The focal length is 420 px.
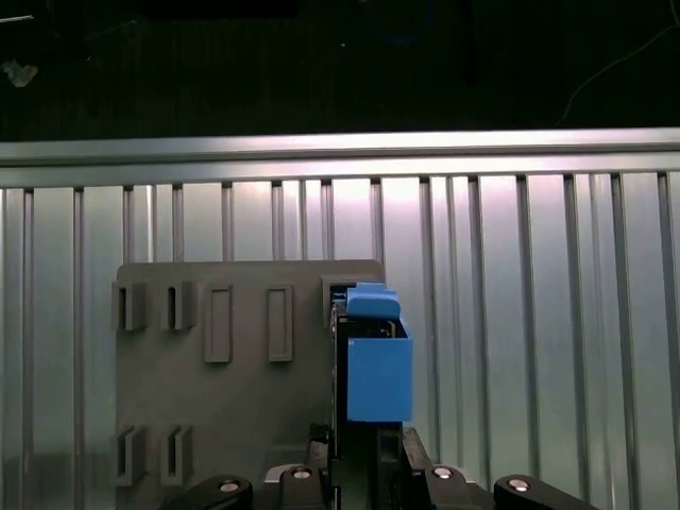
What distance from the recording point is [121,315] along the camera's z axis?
301mm

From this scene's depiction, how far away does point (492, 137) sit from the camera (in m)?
0.34

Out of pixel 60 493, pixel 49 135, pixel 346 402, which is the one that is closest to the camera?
pixel 346 402

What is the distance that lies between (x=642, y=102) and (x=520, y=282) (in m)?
1.21

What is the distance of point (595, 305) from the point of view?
0.34 metres

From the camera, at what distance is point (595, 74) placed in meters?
1.19

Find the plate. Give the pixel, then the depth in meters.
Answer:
(245, 415), 0.321 meters

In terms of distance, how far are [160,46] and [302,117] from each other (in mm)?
443

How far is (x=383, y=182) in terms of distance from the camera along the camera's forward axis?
0.34 metres

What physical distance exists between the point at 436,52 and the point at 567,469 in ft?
3.69

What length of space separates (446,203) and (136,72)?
44.63 inches

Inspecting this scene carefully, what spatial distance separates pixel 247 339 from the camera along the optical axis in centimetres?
32.2

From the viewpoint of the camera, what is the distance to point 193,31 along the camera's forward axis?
1157 mm

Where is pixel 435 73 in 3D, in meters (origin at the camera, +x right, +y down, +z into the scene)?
(0.263, -0.518, 1.161)

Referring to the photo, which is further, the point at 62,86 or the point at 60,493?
the point at 62,86

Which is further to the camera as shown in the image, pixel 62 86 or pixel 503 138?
pixel 62 86

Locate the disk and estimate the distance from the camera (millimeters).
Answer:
(377, 372), 119 millimeters

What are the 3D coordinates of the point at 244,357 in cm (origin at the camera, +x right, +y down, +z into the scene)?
(-7.3, 7.4, 32.1)

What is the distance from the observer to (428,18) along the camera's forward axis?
1.18 m
